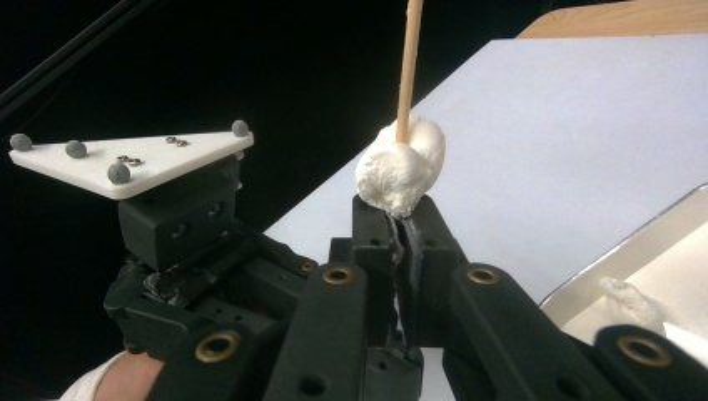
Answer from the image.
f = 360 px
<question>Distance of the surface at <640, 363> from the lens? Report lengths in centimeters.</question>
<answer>Approximately 5.3 cm.</answer>
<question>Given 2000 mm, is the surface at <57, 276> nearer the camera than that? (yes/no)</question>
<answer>yes</answer>
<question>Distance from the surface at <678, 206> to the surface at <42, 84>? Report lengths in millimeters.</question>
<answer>Around 1111 mm.</answer>
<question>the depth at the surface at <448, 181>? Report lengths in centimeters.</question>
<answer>Its depth is about 33.4 cm.</answer>
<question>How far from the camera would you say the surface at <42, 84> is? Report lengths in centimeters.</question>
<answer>Roughly 81.8 cm.</answer>
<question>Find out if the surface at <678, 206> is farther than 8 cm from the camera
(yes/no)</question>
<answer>yes</answer>
